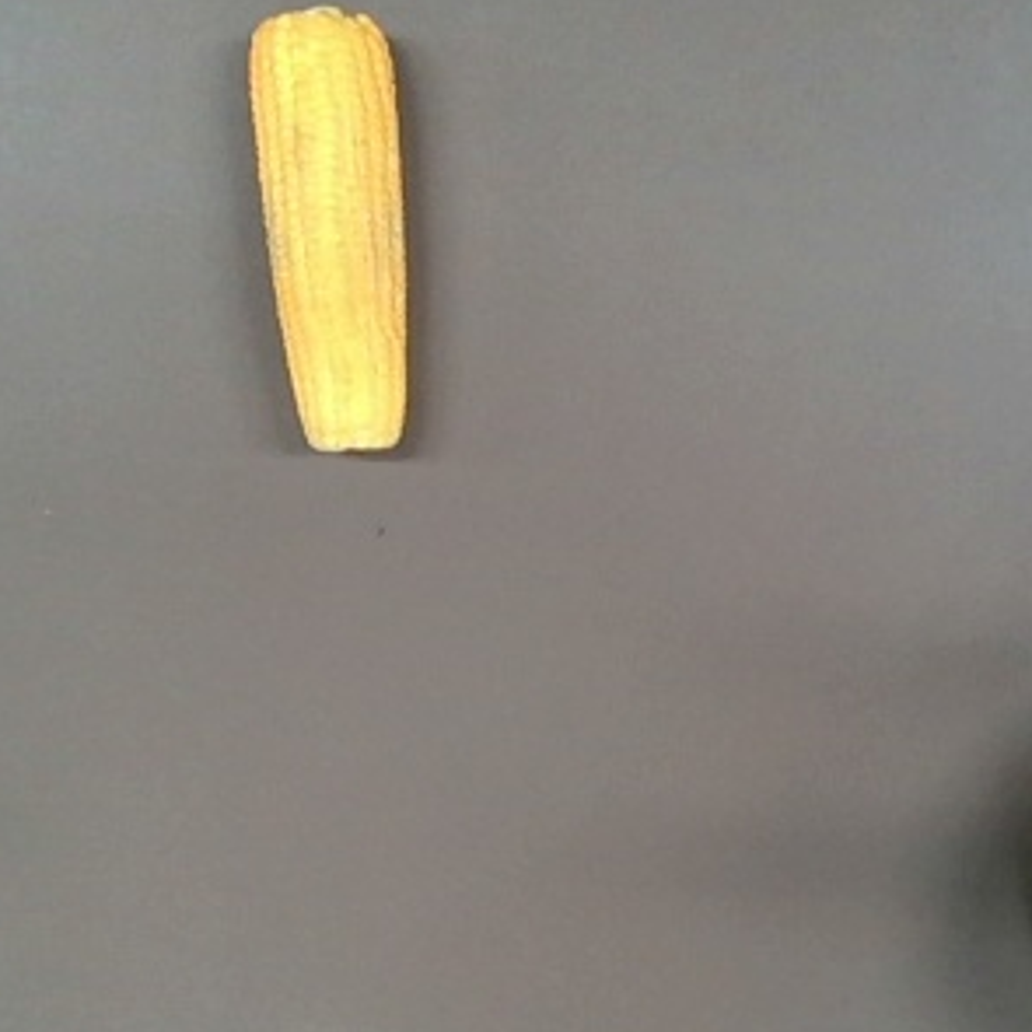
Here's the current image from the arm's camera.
the corn width (real) (cm) = 4.9
object length the corn (cm) = 15.3
the corn z-depth (cm) = 46.6
